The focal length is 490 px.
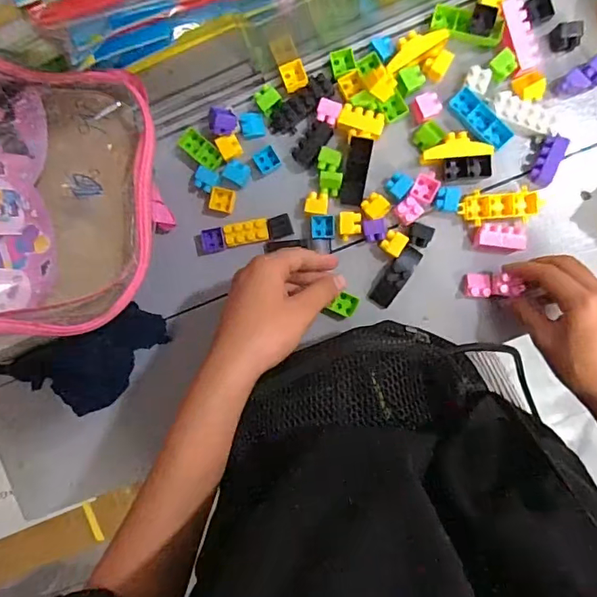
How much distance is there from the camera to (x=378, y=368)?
1.033ft

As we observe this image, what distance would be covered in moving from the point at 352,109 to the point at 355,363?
0.236m

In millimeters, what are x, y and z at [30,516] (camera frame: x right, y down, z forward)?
(-274, 223, 503)

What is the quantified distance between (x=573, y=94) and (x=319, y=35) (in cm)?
22.5

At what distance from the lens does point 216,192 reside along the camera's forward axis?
0.447m

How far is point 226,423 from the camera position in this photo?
291mm

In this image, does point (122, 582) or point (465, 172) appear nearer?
point (122, 582)

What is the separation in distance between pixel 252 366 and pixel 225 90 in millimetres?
283

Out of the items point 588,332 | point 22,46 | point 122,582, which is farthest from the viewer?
point 22,46

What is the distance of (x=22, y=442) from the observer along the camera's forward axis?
1.600 ft

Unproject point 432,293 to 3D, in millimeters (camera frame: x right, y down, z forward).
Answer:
(123, -5, 451)

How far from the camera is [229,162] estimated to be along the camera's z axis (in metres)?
0.441

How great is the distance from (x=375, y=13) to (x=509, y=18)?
0.371 feet

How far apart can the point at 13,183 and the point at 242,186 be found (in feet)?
0.595

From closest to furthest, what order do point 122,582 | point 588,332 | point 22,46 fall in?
point 122,582 → point 588,332 → point 22,46

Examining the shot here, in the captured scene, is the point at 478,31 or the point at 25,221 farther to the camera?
the point at 478,31

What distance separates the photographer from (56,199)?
1.269 ft

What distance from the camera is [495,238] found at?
0.424 metres

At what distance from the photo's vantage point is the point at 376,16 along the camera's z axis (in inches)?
16.89

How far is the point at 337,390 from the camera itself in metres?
0.319

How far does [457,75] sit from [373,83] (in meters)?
0.089

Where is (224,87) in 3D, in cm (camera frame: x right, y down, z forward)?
(-6.8, -19.4, 45.3)
